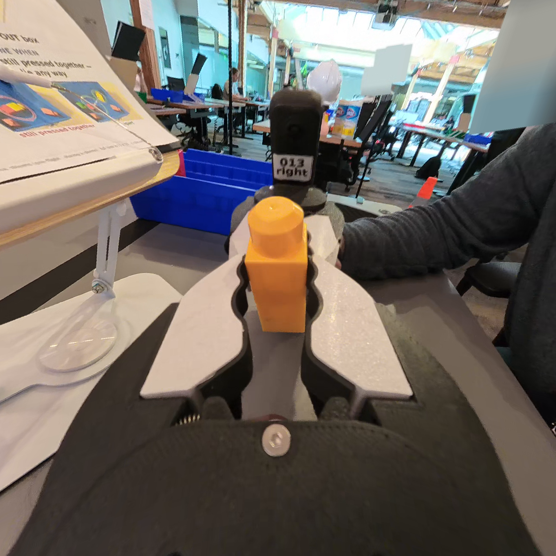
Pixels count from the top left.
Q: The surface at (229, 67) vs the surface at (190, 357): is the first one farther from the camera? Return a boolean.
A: true
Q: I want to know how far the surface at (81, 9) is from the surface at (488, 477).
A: approx. 276.1 in
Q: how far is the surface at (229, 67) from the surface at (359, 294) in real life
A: approx. 156.5 in
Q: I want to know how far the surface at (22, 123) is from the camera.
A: approx. 5.7 in
